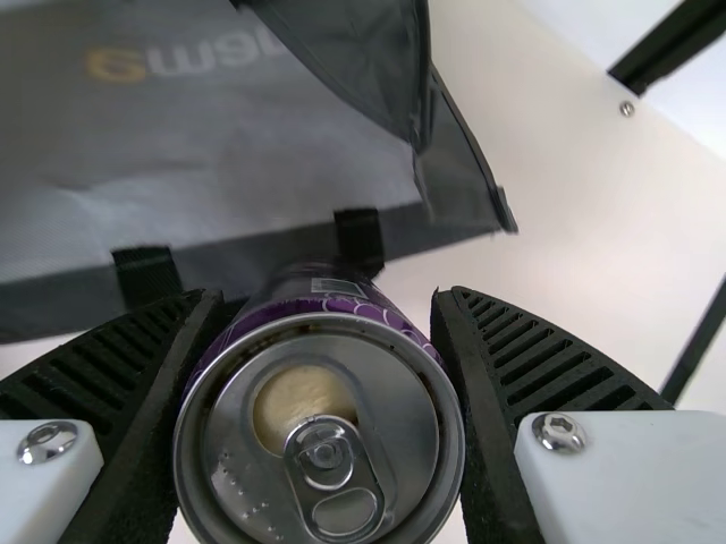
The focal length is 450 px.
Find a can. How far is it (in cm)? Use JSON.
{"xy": [319, 433], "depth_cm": 8.1}
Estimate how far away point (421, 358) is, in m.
0.087
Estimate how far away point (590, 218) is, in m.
0.393
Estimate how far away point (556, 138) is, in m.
0.401
